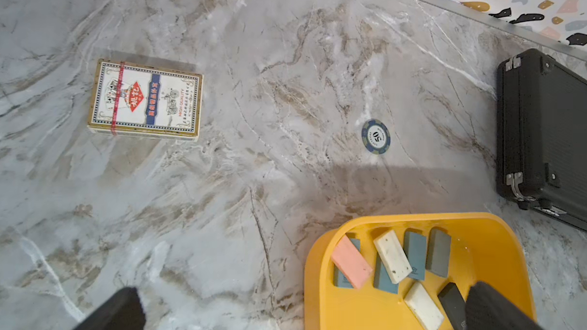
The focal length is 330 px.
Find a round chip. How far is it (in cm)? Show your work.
Location: (376, 135)
Endpoints: (369, 120), (382, 153)
Size in the image = sqrt((382 - 369)^2 + (153 - 120)^2) = 35 px
Real size ≈ 4.0 cm
Depth = focal length * real size / size in the image = 330 * 4.0 / 35 = 37.7 cm
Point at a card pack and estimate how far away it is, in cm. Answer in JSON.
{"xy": [145, 98], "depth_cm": 28.9}
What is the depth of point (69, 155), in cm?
27.2
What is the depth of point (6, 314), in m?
0.23
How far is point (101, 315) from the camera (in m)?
0.08
